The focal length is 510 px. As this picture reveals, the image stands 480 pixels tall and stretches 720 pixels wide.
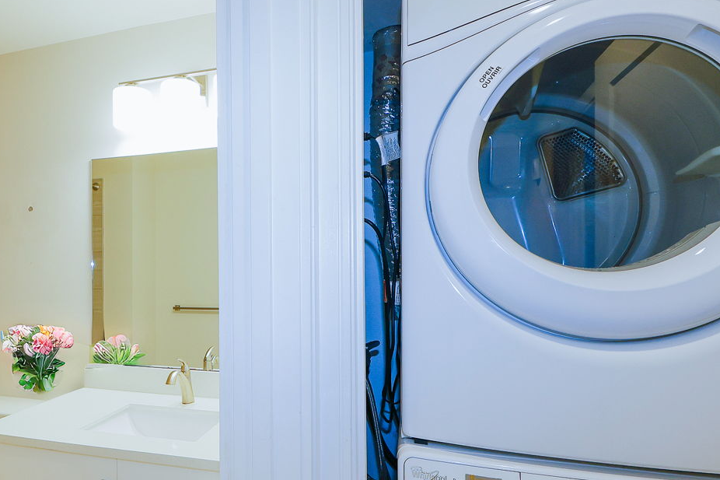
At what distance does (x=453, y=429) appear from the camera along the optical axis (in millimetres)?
913

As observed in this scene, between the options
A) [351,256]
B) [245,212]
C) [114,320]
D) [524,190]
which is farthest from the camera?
[114,320]

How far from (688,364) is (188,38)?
6.09ft

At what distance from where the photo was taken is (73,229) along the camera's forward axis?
6.29 ft

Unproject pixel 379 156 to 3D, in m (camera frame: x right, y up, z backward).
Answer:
(0.01, 0.18, -1.19)

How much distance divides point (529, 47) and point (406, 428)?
0.68 m

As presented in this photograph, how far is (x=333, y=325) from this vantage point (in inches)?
30.0

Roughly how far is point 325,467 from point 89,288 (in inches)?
61.9

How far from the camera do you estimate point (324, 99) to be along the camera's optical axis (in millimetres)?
747

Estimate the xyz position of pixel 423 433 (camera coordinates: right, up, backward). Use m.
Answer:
(0.09, -0.35, -0.92)

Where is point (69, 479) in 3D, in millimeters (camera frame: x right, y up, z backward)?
(-811, -664, -1201)

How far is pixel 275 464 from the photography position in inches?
26.7

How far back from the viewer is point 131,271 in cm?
187

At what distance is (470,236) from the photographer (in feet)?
2.97

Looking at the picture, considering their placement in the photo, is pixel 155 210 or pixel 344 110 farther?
pixel 155 210

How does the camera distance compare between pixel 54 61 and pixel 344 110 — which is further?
pixel 54 61

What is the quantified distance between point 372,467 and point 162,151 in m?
1.39

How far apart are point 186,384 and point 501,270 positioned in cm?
119

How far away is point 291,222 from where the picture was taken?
70cm

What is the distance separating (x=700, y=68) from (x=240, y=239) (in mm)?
778

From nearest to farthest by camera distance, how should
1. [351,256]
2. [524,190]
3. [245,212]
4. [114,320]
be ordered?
[245,212] → [351,256] → [524,190] → [114,320]

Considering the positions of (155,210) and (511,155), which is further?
(155,210)

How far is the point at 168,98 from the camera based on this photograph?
6.09 ft
